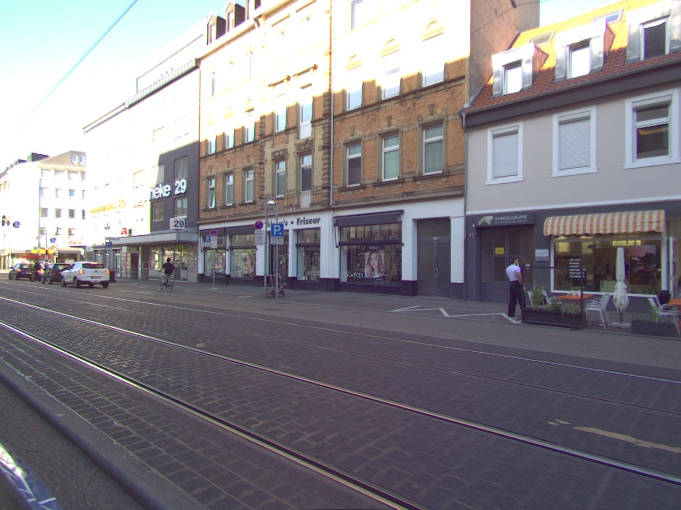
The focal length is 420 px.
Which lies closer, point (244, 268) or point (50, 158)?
point (244, 268)

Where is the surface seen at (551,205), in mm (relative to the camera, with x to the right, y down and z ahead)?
(7460, -1721, 14825)

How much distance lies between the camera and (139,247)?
38208 millimetres

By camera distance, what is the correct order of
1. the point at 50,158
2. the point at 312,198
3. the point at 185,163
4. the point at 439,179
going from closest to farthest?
the point at 439,179 < the point at 312,198 < the point at 185,163 < the point at 50,158

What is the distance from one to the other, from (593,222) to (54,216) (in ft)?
252

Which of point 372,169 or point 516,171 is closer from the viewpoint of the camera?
point 516,171

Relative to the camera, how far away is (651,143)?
1715cm

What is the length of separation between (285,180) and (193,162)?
36.2 ft

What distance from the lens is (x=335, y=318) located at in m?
11.6

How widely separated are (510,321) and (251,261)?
761 inches

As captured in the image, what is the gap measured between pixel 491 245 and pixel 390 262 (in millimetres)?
5645

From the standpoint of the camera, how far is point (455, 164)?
17.4 meters

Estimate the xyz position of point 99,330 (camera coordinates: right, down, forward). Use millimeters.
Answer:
(-4943, 1499, 8845)

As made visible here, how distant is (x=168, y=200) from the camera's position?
1361 inches

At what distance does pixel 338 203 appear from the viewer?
21.8m

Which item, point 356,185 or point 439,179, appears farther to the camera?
point 356,185

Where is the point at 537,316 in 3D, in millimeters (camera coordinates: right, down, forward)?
(5210, 1578, 11114)

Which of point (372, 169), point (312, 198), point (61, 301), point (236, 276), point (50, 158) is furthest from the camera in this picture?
point (50, 158)

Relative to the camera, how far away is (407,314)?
531 inches

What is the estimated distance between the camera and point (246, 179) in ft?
91.2

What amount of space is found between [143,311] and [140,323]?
2.92 m

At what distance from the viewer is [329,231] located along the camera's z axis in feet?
72.3

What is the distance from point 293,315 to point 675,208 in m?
11.8
